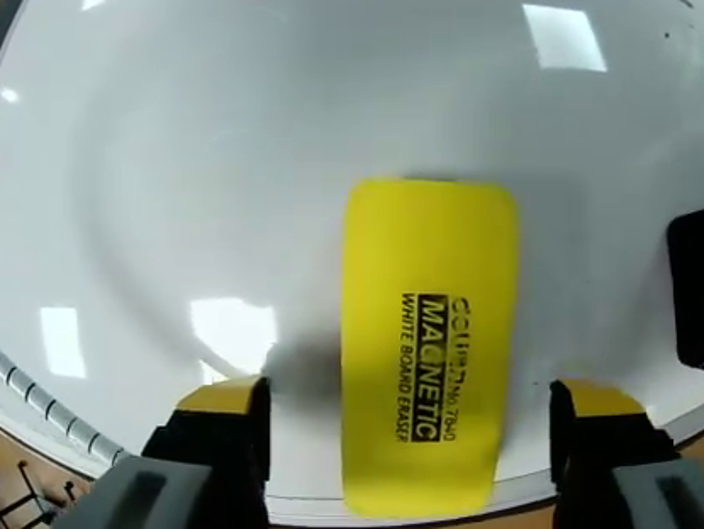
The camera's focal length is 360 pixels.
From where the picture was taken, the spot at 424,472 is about 10 cm away.
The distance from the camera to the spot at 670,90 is 11 cm.
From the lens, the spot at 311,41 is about 13 cm away.
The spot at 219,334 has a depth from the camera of 13 cm.
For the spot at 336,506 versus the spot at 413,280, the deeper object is the spot at 336,506.
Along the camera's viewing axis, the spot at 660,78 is 11 cm out.
